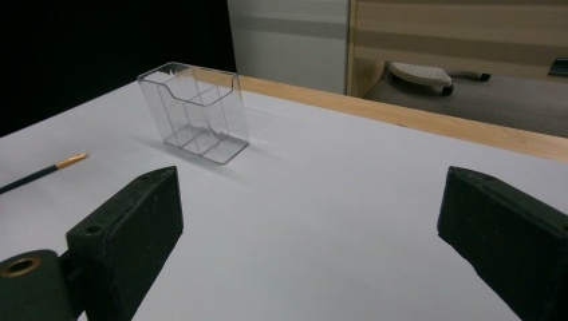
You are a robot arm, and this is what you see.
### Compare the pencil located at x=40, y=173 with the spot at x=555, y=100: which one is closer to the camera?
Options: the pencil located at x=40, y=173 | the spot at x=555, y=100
the pencil located at x=40, y=173

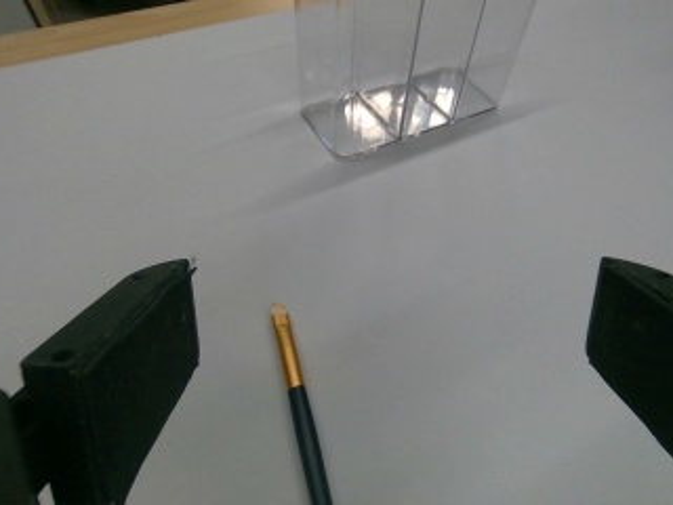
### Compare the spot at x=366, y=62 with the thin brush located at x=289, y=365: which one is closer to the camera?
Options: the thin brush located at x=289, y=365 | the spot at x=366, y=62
the thin brush located at x=289, y=365

